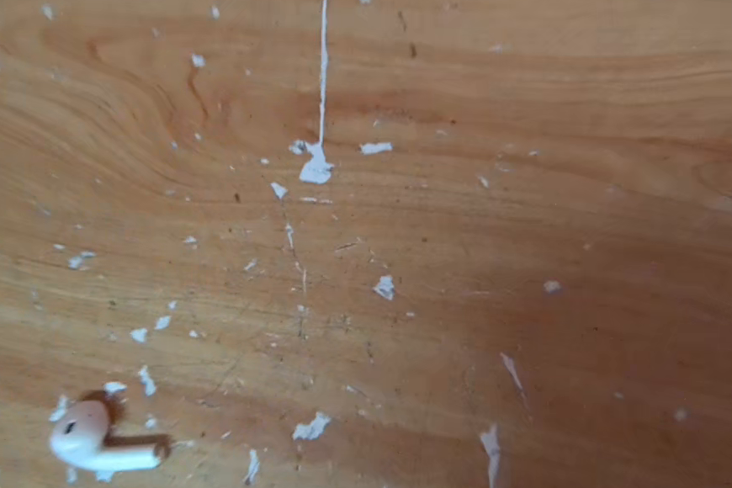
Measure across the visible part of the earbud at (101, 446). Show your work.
Physical size: about 2.5 cm
Edges: (62, 417), (133, 470)
Apparent size = sqrt((133 - 62)^2 + (470 - 417)^2) = 89 px
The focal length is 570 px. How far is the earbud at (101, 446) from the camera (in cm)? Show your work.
Depth = focal length * physical size / apparent size = 570 * 2.5 / 89 = 16.0 cm
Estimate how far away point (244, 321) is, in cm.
17.9
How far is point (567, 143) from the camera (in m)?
0.181
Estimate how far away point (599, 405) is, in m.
0.162
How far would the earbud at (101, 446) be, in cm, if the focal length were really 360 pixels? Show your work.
Depth = focal length * physical size / apparent size = 360 * 2.5 / 89 = 10.1 cm
